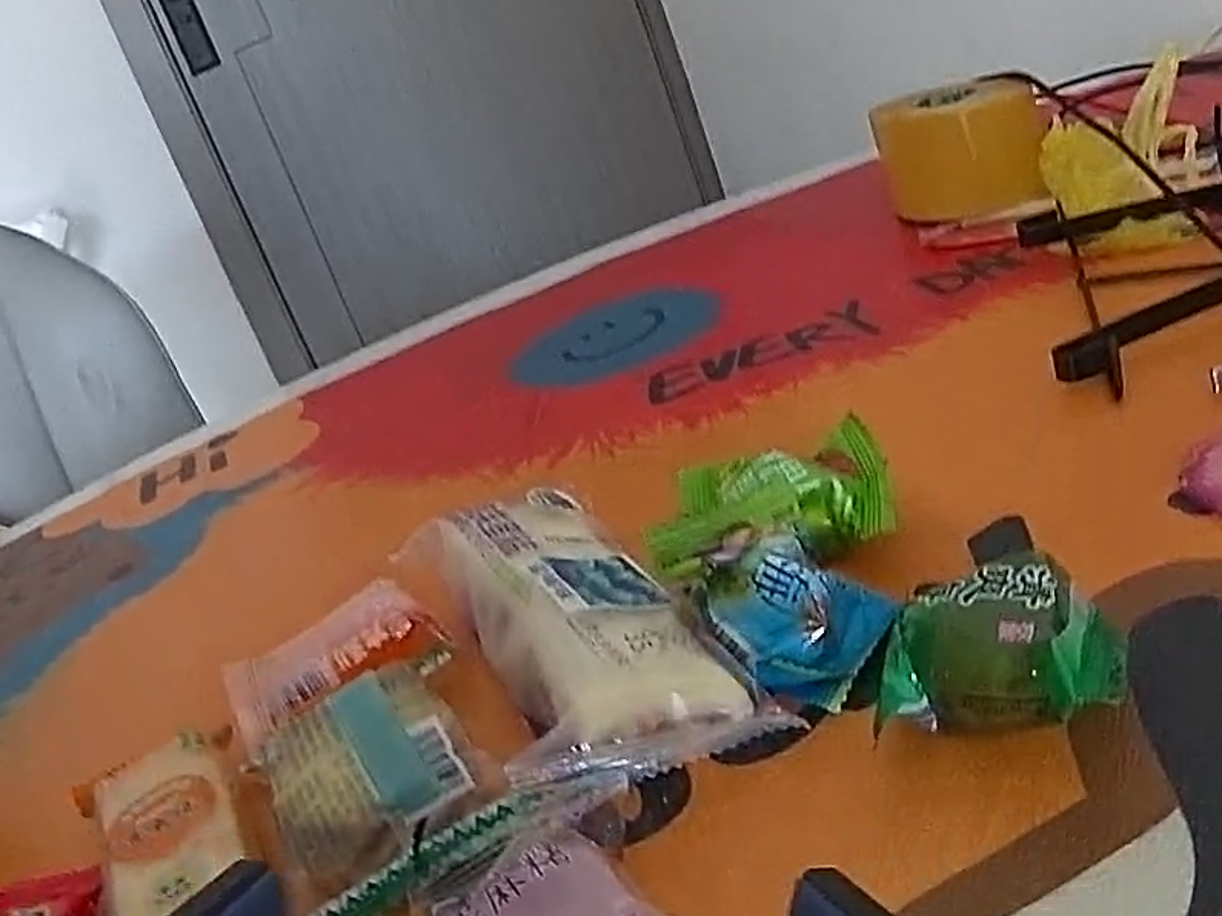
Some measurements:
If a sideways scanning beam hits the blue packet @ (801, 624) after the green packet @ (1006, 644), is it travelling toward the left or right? left
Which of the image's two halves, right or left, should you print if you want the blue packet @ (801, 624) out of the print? left
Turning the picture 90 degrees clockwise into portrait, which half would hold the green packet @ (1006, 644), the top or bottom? bottom
